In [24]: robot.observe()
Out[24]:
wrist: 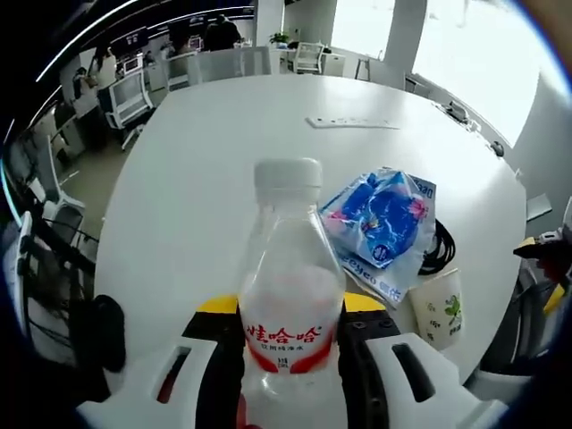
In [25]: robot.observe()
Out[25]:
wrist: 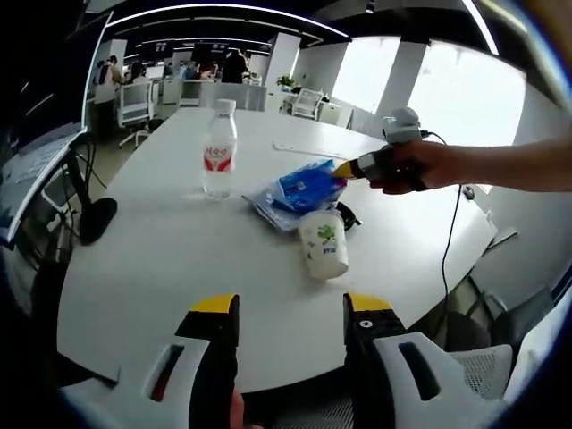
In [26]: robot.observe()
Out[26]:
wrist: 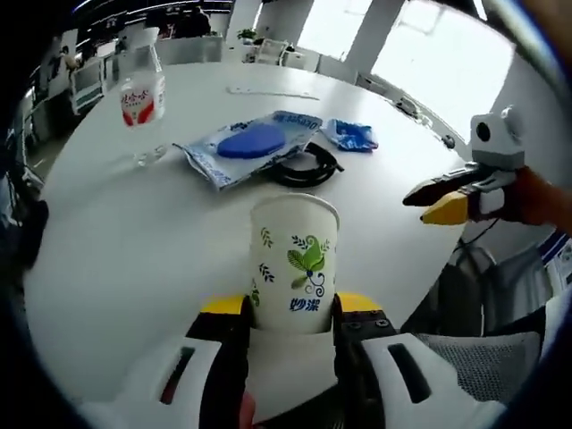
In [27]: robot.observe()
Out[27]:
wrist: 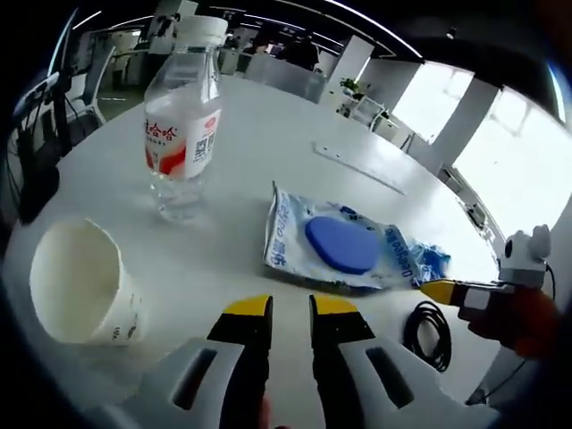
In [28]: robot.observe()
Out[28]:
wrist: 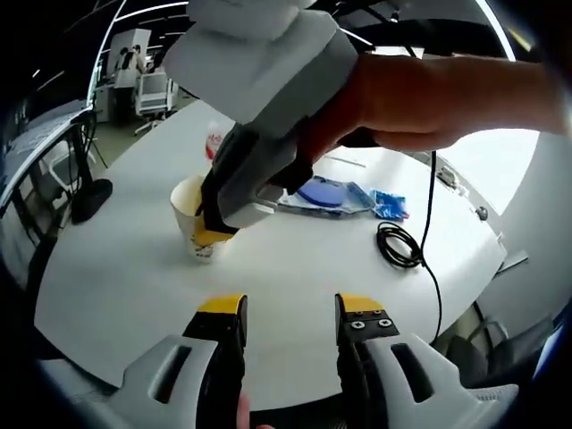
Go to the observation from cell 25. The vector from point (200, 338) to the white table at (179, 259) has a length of 18.7 centimetres.
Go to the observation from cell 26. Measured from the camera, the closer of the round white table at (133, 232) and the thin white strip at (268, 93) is the round white table.
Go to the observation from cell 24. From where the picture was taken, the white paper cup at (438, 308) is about 12.3 centimetres away.
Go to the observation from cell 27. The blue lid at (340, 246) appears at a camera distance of 20.6 centimetres.
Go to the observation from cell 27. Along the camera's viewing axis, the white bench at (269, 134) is 36.2 centimetres out.
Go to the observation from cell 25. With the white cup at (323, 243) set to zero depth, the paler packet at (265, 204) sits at 7.6 centimetres.
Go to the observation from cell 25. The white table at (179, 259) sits 21.3 centimetres from the camera.
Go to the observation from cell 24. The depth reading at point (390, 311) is 16.8 centimetres.
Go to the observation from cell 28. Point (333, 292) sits 21.6 centimetres from the camera.
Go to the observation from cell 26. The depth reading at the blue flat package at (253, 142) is 23.9 centimetres.
